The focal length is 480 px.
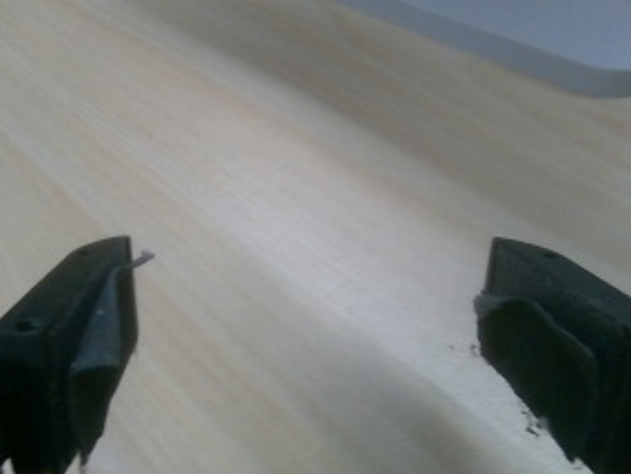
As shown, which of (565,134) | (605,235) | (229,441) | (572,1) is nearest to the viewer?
(229,441)

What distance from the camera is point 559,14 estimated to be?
201mm

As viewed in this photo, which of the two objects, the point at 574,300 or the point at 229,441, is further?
the point at 229,441

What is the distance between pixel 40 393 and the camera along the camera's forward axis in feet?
0.200

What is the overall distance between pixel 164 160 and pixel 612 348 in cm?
16.5

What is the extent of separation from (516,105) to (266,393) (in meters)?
0.138

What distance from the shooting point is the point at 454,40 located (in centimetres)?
20.5

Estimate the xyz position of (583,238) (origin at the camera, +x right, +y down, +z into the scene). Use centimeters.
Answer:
(8.1, 0.0, 15.7)

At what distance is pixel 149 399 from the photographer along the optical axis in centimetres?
14.2

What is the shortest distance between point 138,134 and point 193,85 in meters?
0.034

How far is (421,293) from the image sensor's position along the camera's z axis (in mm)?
152

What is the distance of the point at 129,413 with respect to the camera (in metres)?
0.141

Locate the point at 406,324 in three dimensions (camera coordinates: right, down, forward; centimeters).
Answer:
(2.6, 2.6, 14.7)

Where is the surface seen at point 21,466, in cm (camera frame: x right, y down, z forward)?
(-4.2, 3.2, 6.4)

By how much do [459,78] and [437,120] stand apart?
0.024 m

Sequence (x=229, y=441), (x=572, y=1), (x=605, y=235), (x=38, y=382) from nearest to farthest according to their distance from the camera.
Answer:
(x=38, y=382), (x=229, y=441), (x=605, y=235), (x=572, y=1)

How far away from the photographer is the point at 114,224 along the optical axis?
0.582 ft

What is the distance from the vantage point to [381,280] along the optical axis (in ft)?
0.511

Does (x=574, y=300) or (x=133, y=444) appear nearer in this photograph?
(x=574, y=300)

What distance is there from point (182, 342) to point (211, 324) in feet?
0.035

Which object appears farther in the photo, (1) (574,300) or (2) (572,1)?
(2) (572,1)

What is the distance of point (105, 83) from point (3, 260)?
3.88 inches

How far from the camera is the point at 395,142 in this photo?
184mm
